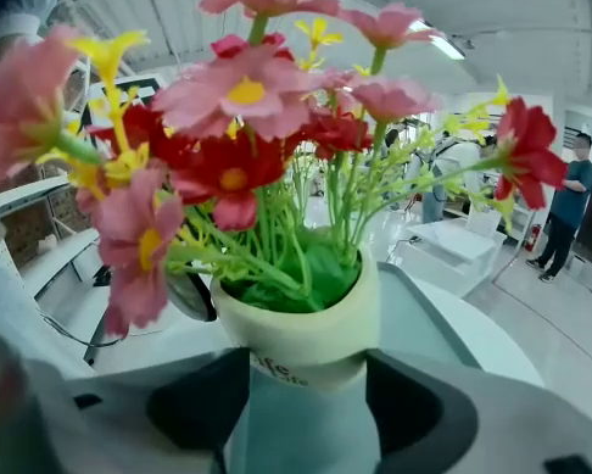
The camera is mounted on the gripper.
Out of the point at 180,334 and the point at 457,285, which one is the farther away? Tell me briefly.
That's the point at 457,285.
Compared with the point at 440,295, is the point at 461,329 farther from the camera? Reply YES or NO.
NO.
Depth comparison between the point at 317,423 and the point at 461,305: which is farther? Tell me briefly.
That would be the point at 461,305.
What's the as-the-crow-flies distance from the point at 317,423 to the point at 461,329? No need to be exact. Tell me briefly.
That's roughly 217 millimetres.
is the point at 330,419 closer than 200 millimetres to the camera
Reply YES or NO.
YES.
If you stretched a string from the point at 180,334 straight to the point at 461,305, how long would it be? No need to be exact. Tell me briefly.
roughly 413 millimetres
